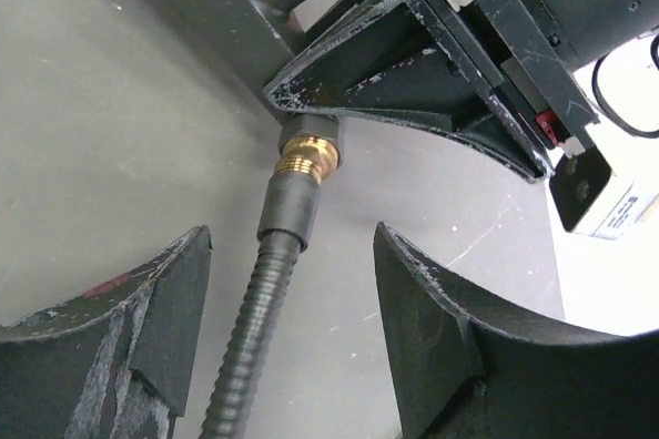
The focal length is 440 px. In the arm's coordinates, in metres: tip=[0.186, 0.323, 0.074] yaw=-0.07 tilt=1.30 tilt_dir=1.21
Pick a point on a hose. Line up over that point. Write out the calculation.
Hose: pixel (254, 330)
Going straight down, the gripper lands at: (265, 242)
Offset right in the image ≈ -0.009 m
Offset up in the image ≈ -0.031 m
Image right, in the arm's axes = (cos(yaw), sin(yaw)) = (cos(-0.07), sin(-0.07)) = (0.998, -0.070)
Image up, in the arm's axes = (-sin(yaw), cos(yaw)) = (0.070, 0.998)
Move = offset right * image right + offset up * image up = -0.009 * (0.998, -0.070) + (-0.031) * (0.070, 0.998) = (-0.011, -0.030) m
Goal = tip + move = (0.186, 0.323) + (-0.011, -0.030) = (0.175, 0.293) m
Distance to move = sqrt((-0.011)^2 + (-0.030)^2) = 0.032 m
Lined up already (within 0.02 m)? 0.032 >= 0.02, so no
